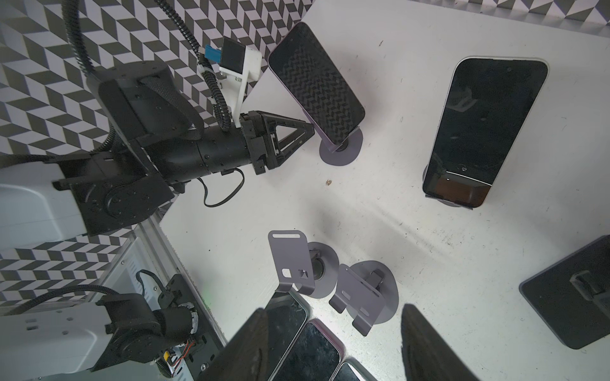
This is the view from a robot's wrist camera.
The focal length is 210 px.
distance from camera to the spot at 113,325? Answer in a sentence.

The depth is 0.291 meters.

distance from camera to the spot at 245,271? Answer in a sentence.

The depth is 0.396 meters.

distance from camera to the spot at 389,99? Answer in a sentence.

The depth is 0.392 meters.

